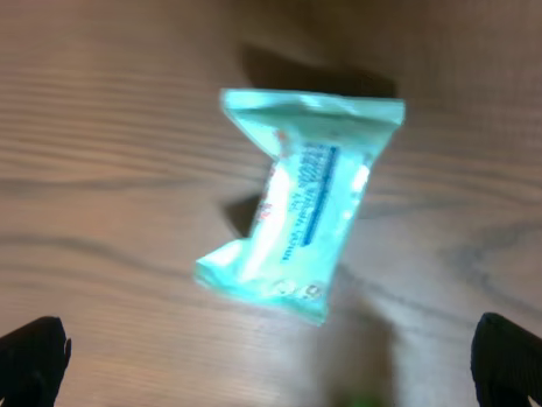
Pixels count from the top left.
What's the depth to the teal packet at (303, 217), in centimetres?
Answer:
Roughly 17.6 cm
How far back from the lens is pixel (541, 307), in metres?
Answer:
Roughly 0.225 m
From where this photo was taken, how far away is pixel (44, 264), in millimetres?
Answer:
Roughly 259 mm
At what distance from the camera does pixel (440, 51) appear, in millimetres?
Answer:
Roughly 193 mm
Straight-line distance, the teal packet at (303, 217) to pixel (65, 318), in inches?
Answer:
Roughly 8.2 in
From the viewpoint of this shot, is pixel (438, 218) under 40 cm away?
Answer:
Yes
